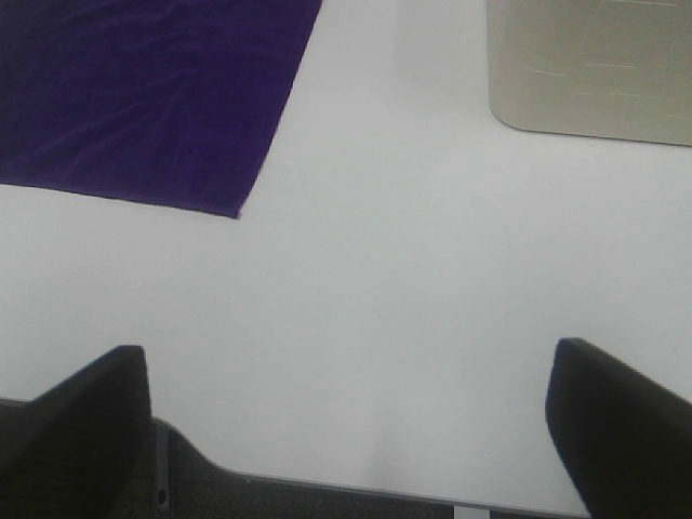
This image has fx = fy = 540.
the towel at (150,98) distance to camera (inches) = 18.9
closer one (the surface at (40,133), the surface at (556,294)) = surface at (556,294)
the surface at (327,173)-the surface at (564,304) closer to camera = surface at (564,304)
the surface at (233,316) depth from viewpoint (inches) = 14.6
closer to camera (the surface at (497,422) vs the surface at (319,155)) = surface at (497,422)
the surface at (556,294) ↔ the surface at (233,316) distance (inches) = 8.9
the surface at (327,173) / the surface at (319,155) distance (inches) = 0.8
